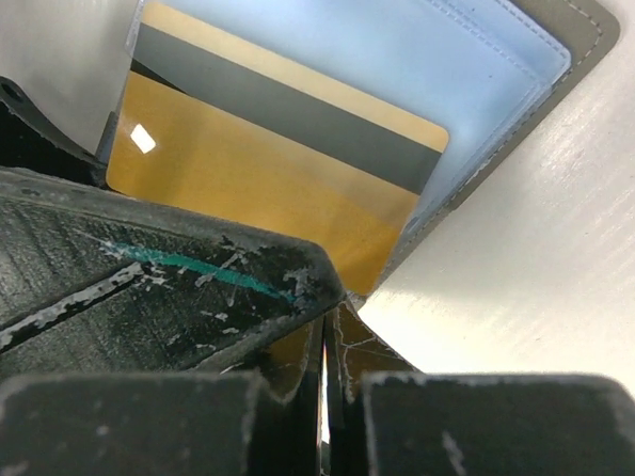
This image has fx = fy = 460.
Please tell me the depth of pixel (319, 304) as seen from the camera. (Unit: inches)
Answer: 3.5 in
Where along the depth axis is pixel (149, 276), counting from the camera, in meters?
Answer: 0.082 m
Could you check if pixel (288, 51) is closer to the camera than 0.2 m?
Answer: Yes
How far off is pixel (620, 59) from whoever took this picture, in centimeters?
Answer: 10.6 cm
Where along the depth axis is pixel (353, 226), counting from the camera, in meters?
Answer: 0.132 m
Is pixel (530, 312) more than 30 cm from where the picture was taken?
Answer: No
